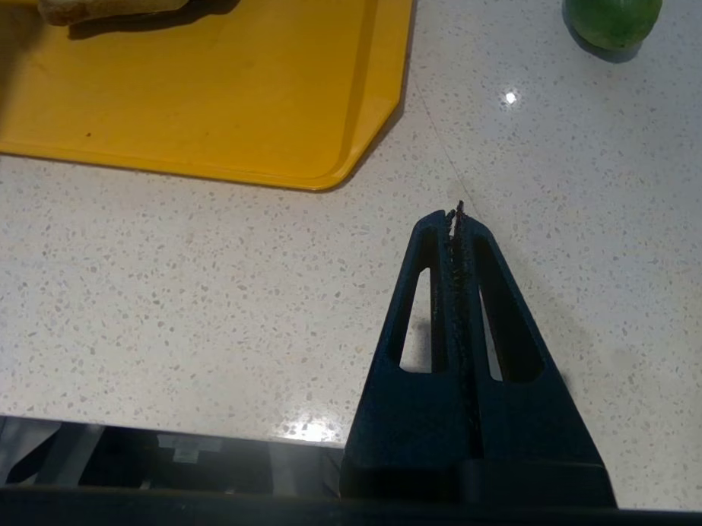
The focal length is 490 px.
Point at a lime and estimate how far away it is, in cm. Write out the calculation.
Pixel: (611, 4)
Edges: (568, 14), (658, 14)
Size in the image = 658 − 568 = 90 px
Actual size ≈ 6.3 cm
Depth = focal length × actual size ÷ size in the image = 490 × 6.3 ÷ 90 = 34.3 cm
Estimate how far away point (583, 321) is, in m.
0.333
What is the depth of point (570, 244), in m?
0.347
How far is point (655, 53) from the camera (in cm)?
39.7
